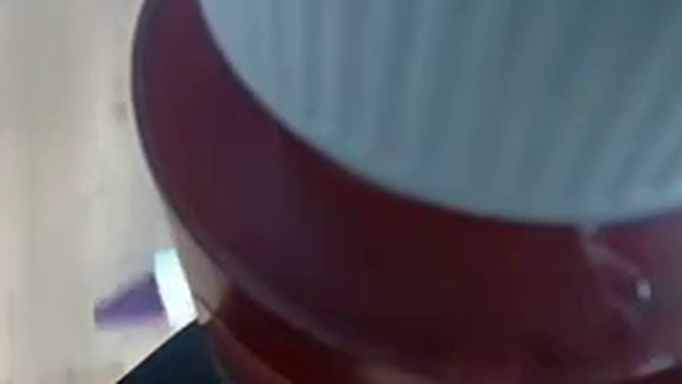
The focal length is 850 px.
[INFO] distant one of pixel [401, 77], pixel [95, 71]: pixel [95, 71]
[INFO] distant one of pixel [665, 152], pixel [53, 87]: pixel [53, 87]
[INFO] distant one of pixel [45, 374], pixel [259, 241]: pixel [45, 374]
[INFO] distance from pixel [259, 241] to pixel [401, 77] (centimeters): 1.2
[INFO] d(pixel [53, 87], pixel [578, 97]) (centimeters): 28.9
